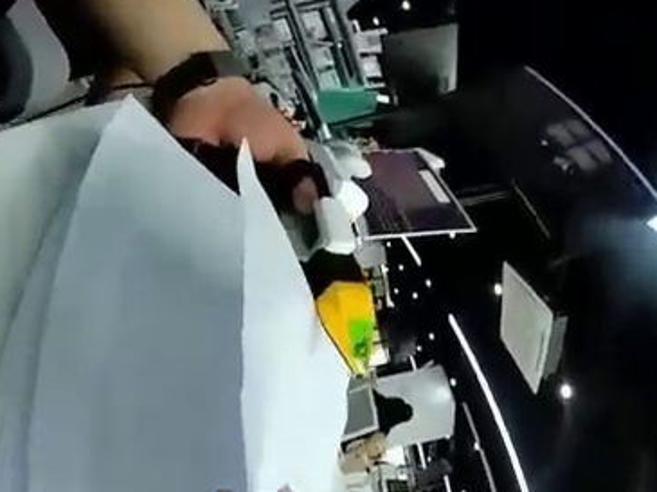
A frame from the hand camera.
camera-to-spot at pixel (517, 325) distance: 335.4 cm
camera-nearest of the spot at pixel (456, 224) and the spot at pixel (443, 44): the spot at pixel (456, 224)
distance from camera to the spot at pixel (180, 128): 22.4 cm
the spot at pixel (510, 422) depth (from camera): 398.2 cm
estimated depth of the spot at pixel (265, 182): 23.4 cm
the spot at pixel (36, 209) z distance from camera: 10.6 cm
